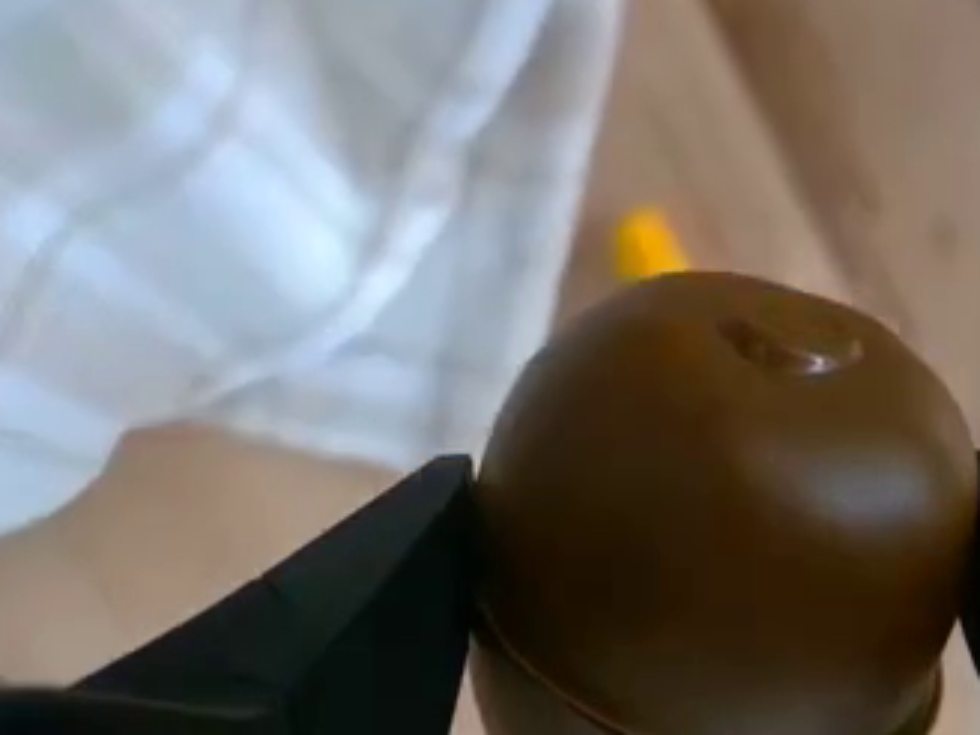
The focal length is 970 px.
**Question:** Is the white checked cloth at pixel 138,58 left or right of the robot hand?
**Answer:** left

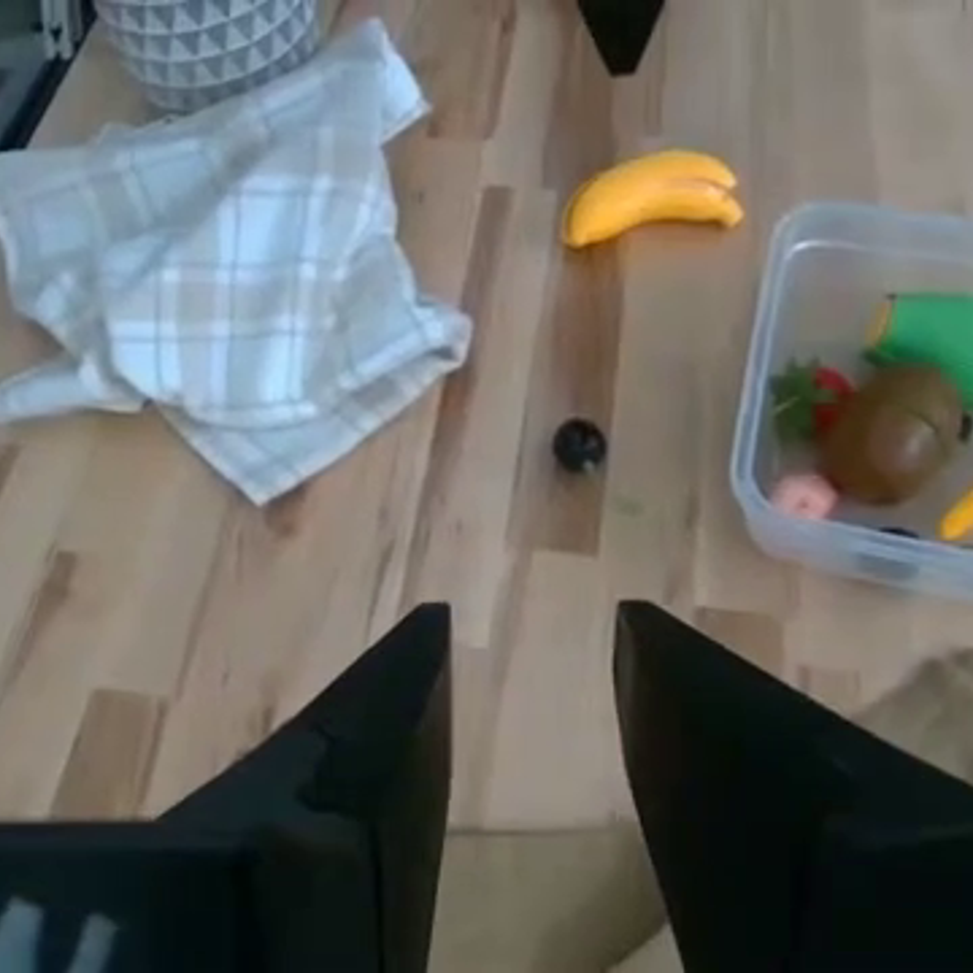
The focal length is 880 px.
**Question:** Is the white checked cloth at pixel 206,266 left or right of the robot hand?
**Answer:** left

